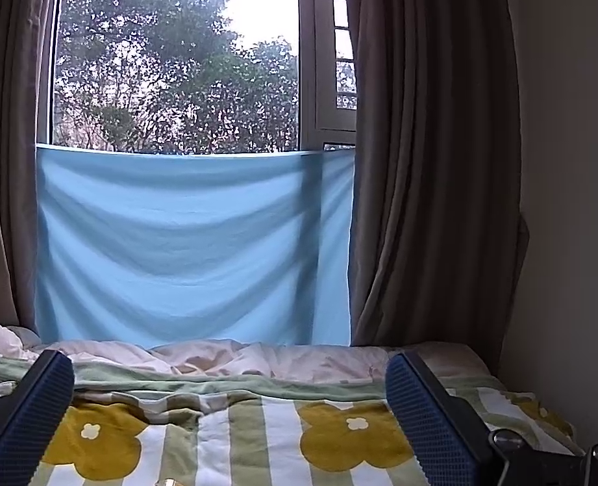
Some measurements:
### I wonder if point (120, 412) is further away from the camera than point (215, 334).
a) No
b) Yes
a

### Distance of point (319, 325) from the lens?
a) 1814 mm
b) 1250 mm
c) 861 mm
b

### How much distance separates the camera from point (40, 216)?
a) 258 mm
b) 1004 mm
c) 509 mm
b

